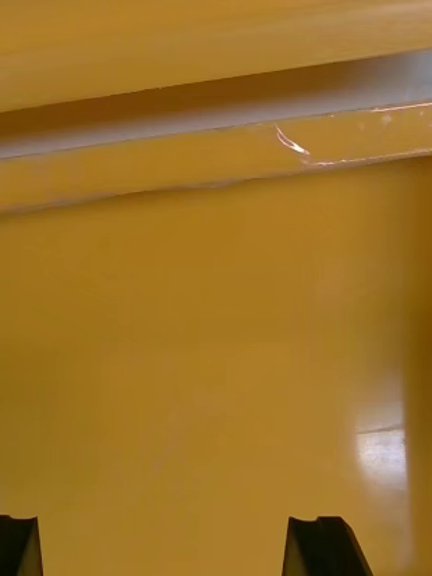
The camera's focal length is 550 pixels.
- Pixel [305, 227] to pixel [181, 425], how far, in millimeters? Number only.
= 109
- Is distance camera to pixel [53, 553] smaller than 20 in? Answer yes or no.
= yes
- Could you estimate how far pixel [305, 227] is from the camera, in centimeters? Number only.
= 23.3
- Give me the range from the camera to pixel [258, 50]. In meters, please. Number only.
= 0.150
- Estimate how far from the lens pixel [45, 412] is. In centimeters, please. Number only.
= 25.3
